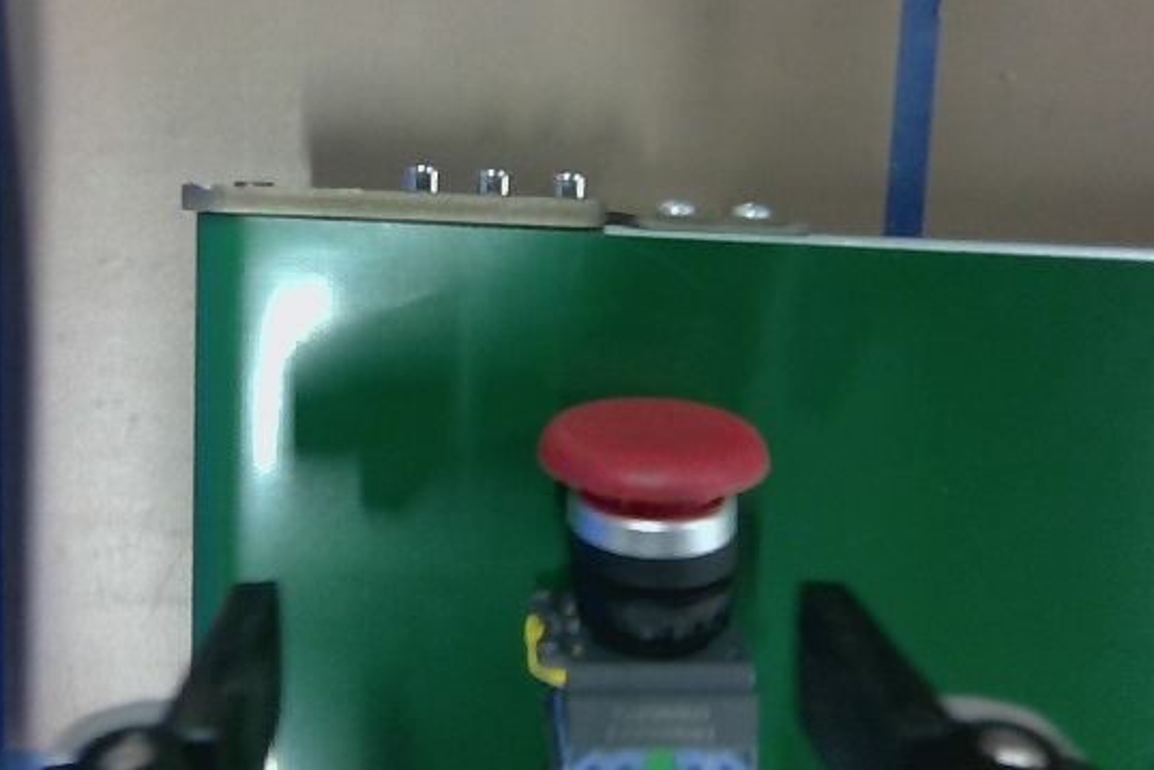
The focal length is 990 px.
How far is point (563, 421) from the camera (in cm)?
19.3
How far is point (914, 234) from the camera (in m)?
0.258
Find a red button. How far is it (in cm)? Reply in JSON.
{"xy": [646, 457], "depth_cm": 18.0}
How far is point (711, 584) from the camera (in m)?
0.181
